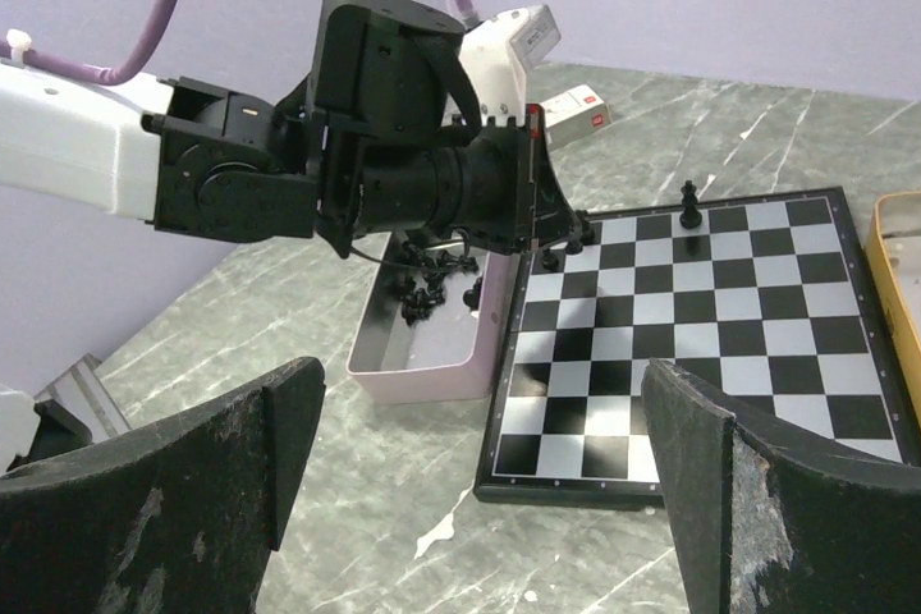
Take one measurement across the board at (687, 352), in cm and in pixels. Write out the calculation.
Real size ~ 27.9 cm
Edges: (500, 373), (885, 330)
Size in the image = sqrt((885 - 500)**2 + (373 - 330)**2) = 387 px
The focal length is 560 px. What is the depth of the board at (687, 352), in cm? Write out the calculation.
Depth = focal length * real size / size in the image = 560 * 27.9 / 387 = 40.4 cm
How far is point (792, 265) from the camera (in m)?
0.435
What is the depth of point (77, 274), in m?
0.637
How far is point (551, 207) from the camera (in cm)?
41.2
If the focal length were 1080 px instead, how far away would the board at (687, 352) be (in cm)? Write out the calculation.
Depth = focal length * real size / size in the image = 1080 * 27.9 / 387 = 77.9 cm
